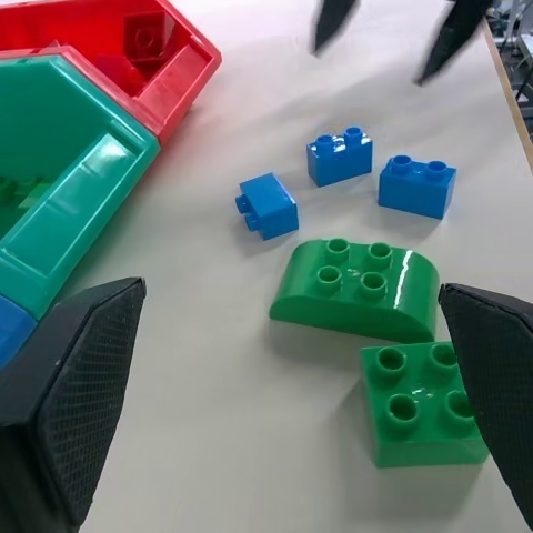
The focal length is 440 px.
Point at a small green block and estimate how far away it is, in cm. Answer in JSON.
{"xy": [423, 424], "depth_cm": 12.5}
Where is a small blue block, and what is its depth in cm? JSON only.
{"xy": [415, 188], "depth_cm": 21.0}
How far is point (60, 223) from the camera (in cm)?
19.6
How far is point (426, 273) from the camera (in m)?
0.169
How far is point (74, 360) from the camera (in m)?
0.064
